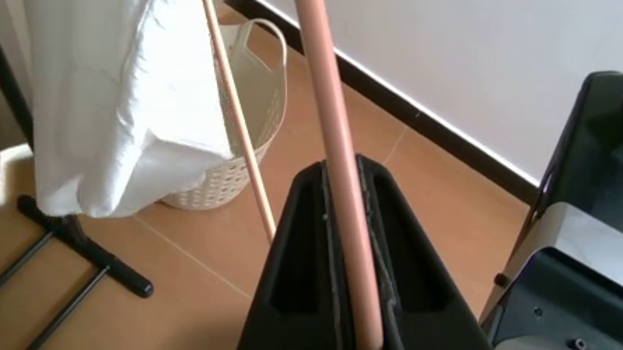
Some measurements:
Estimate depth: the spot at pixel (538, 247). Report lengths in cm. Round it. 35 centimetres
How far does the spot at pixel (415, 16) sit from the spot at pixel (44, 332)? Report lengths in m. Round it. 1.29 metres
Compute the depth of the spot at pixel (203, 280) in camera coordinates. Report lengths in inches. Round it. 47 inches
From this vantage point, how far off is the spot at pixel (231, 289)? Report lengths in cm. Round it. 120 centimetres
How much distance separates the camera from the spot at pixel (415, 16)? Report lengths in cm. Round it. 137 centimetres
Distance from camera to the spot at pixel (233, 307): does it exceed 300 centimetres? No
